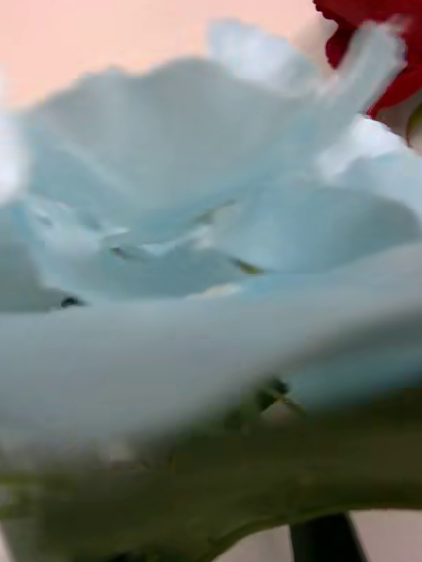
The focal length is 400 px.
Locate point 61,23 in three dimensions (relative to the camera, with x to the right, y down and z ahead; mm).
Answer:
(-68, -117, 179)

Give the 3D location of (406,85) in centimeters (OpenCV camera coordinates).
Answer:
(6.3, -6.3, 12.4)

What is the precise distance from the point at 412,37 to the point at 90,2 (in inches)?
5.63

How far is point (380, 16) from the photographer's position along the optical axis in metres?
0.112

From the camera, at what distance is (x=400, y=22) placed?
109 millimetres

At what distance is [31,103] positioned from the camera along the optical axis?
0.175m

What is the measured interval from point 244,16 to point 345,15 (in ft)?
0.185

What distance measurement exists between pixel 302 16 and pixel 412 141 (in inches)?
2.76

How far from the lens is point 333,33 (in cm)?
15.8

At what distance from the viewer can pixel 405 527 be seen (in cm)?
13.0

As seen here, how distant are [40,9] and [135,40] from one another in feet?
0.166

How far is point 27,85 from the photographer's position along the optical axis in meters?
0.177

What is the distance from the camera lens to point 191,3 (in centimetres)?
17.0

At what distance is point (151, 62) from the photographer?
0.169 meters

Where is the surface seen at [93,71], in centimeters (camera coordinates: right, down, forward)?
(-5.1, -9.1, 17.3)

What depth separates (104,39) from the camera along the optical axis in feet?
0.572
